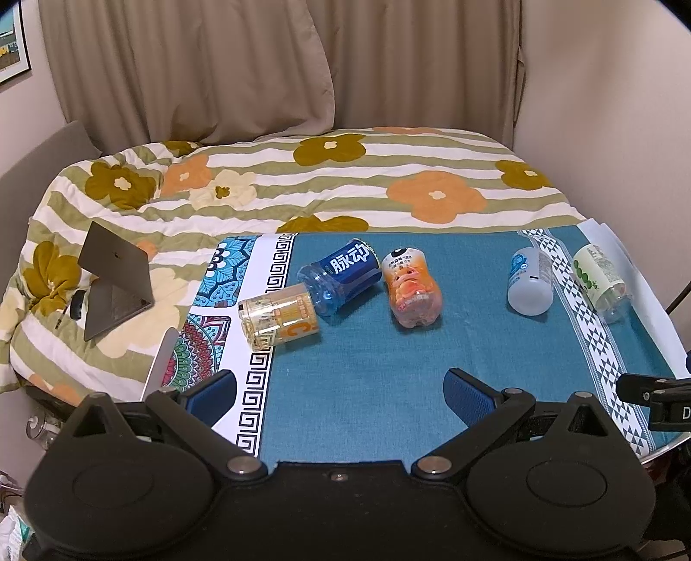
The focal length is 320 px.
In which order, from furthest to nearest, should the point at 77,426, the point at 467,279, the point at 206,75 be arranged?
the point at 206,75
the point at 467,279
the point at 77,426

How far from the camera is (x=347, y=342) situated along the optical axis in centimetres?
36.5

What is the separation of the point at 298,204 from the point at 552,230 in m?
0.67

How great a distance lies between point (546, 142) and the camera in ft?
3.35

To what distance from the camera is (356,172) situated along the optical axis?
97.2 centimetres

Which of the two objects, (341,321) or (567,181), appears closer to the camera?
(341,321)

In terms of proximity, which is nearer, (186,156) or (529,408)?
(529,408)

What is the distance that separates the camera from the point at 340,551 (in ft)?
0.13

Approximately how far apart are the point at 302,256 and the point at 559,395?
15.33 inches

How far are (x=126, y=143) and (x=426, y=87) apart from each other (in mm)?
1480

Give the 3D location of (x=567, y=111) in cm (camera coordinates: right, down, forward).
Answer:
(85.3, -70.6, 82.4)

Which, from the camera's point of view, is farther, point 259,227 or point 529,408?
point 259,227

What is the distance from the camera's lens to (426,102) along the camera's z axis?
49.45 inches

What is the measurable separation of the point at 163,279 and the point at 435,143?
1.04 metres

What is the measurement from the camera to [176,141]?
1287 mm

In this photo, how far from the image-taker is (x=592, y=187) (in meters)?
0.82

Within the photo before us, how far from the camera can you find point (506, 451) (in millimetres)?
61

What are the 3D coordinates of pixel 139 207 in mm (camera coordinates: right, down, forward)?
(-731, -336, 981)

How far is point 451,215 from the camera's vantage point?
0.81 metres

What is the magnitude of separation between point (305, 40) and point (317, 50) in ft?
0.22

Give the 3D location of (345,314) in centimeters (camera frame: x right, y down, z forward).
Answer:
(0.7, 1.9, 39.0)

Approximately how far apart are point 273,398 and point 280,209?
2.242 ft

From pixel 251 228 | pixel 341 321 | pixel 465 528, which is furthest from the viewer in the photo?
pixel 251 228
